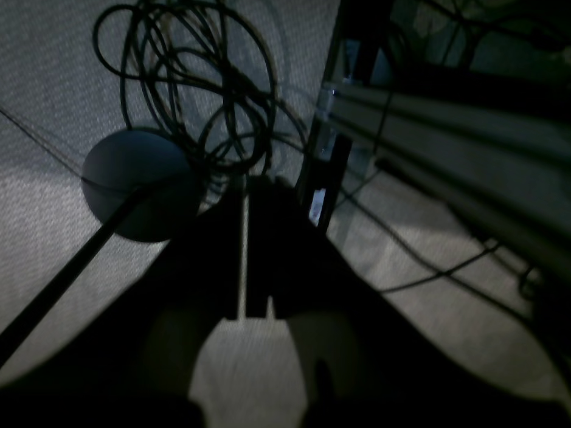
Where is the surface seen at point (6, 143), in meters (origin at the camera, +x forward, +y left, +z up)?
(0.206, 0.187, 0.048)

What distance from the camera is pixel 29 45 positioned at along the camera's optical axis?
0.617ft

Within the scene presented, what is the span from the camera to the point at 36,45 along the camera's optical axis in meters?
0.19

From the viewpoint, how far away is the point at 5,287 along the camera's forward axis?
0.24m

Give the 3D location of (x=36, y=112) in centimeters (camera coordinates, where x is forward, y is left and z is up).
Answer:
(20.4, 16.3, 6.6)

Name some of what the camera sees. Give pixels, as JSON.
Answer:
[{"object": "round grey disc", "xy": [138, 183]}]

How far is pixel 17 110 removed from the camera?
0.663 ft

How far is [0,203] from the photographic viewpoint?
0.22 m

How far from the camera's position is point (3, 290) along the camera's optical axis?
24.5 centimetres

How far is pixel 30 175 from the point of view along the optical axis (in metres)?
0.22

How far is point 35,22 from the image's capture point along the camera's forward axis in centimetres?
18.3
